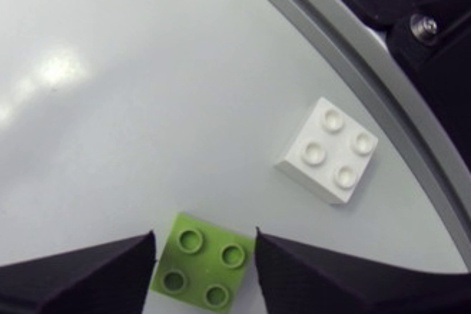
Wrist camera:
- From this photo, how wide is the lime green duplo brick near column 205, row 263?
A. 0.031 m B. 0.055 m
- A
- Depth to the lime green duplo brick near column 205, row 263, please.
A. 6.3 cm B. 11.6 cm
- B
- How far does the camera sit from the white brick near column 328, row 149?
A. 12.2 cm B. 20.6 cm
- A
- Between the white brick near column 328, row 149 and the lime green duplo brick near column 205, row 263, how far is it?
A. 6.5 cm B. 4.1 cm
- A
